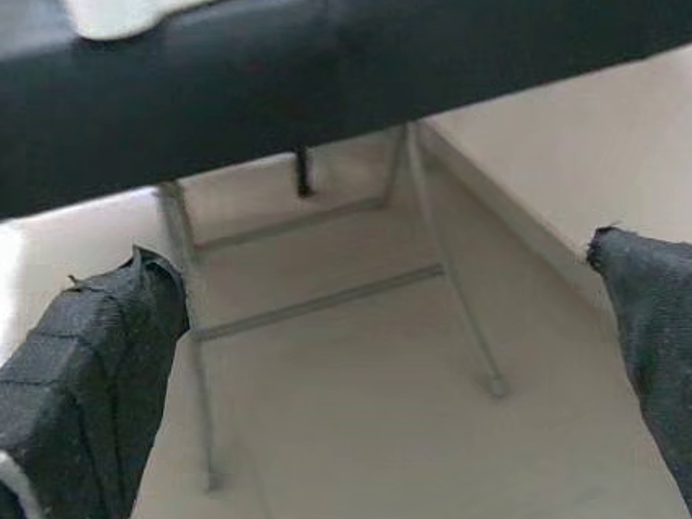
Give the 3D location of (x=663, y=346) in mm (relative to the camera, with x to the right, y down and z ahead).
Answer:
(41, 11, 86)

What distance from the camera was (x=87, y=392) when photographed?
73 millimetres

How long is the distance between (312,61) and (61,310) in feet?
1.417

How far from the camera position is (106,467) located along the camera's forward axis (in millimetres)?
78

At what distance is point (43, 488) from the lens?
0.066 meters

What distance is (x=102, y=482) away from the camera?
0.077m

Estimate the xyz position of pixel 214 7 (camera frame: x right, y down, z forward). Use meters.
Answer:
(-0.095, -0.181, 0.457)

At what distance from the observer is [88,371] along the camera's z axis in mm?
73

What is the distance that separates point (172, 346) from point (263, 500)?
36.99 inches

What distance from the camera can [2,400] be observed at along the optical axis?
2.63 inches

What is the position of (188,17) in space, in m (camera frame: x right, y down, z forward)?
(-0.111, -0.171, 0.448)

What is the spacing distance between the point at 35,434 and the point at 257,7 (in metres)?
0.445

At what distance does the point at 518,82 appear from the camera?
1.749 ft

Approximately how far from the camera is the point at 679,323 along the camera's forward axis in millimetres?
83

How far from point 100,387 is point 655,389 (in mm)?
71

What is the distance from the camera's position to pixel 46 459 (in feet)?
0.217
